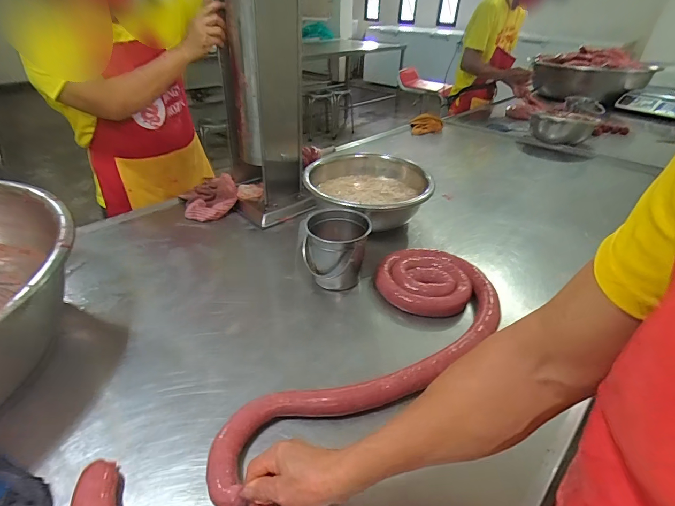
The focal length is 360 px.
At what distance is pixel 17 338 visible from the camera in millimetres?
617

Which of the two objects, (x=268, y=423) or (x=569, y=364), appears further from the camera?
(x=268, y=423)

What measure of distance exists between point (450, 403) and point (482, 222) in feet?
2.531

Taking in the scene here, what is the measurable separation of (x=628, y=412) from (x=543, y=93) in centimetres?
266.1

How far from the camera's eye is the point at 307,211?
1028mm

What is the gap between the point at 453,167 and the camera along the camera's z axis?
1444mm

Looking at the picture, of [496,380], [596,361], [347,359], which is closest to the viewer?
[596,361]

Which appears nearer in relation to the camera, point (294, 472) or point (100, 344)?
point (294, 472)

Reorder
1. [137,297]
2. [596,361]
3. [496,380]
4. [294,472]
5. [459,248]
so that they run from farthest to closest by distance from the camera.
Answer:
[459,248] > [137,297] > [294,472] > [496,380] > [596,361]

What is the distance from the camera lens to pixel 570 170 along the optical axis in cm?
139.4

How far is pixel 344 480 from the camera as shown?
0.368 m

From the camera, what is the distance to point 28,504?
1.417 ft

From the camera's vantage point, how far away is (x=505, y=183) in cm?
132.5

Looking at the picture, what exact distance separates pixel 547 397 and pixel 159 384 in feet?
1.772

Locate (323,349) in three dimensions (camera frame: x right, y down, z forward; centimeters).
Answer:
(-2.6, 17.5, 66.3)

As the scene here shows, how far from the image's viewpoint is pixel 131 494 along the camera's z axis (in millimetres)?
455

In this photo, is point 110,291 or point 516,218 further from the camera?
point 516,218

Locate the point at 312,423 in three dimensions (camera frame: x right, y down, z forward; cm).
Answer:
(-3.6, 24.8, 52.9)

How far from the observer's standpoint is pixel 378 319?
0.705 metres

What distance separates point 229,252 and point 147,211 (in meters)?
0.299

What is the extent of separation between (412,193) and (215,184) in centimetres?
56.9

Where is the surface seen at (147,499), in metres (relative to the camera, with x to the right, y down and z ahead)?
(-0.236, 0.307, 0.453)

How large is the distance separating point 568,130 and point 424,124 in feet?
1.944
